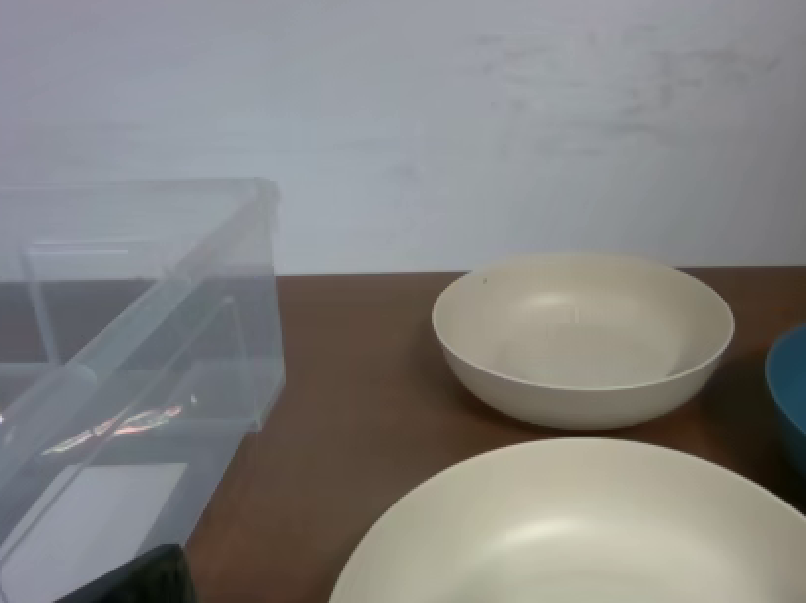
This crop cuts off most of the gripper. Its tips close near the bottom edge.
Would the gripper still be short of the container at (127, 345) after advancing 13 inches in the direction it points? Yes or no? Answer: no
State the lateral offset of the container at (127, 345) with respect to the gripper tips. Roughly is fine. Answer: left by 6 inches
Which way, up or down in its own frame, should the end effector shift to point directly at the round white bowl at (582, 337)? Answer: down
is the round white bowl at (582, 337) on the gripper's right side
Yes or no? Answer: yes
